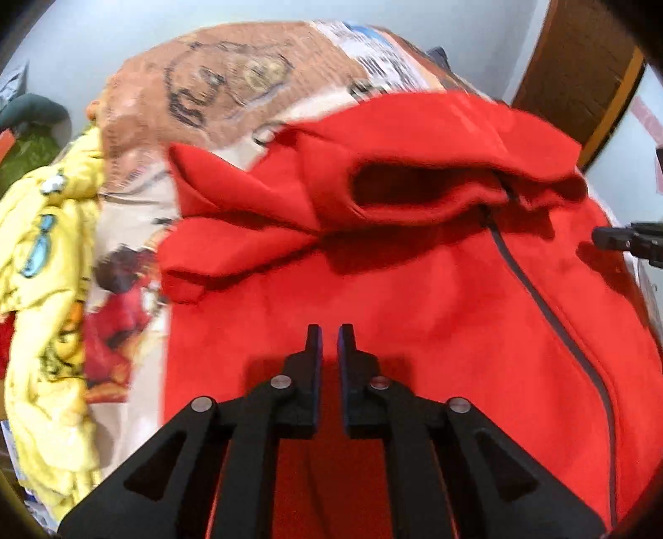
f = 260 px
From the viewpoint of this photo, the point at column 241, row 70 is 11.5 inches away.
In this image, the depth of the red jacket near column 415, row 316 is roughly 5.2 inches.
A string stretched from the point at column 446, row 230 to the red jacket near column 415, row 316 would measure 2.9 inches.
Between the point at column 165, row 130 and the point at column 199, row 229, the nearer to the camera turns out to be the point at column 199, row 229.
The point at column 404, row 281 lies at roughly 5.7 inches from the camera.
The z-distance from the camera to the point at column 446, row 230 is 6.6 inches.
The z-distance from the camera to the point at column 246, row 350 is 5.6 inches.
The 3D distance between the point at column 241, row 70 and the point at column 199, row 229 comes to 12.3 inches.
